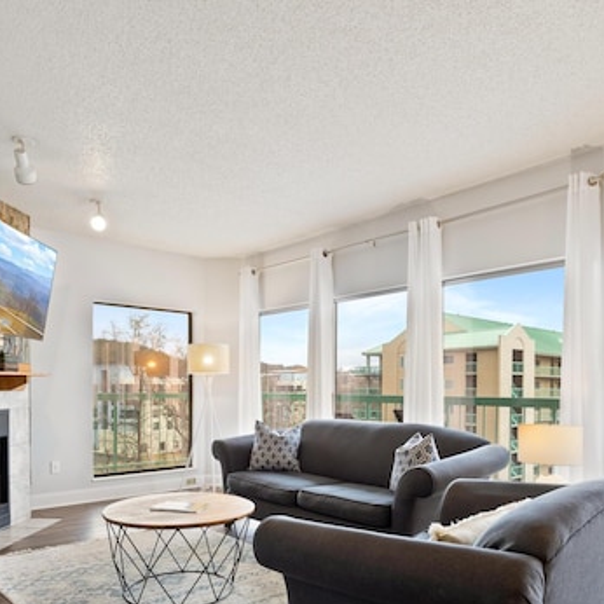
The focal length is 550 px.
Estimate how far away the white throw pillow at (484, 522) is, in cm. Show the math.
Edge pixels: (428, 527), (529, 500)
Physical span ≈ 30.9 cm
Span in the image = sqrt((529 - 428)^2 + (527 - 500)^2) = 105 px
Distance = focal length * physical span / span in the image = 550 * 30.9 / 105 = 161.9 cm
